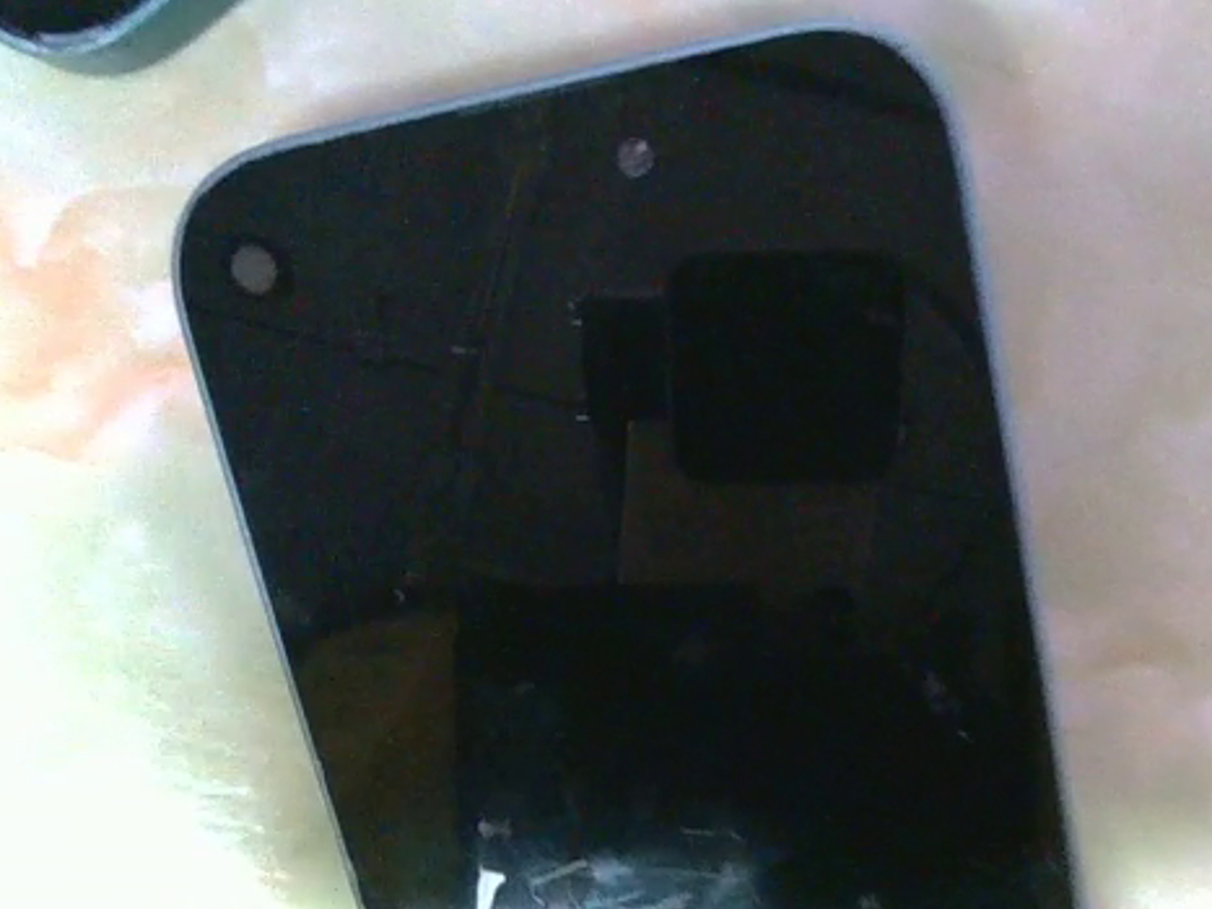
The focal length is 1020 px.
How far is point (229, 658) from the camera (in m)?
0.10
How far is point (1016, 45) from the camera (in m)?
0.10
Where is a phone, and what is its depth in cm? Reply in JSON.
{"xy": [595, 372], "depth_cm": 9.4}
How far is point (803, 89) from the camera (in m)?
0.09
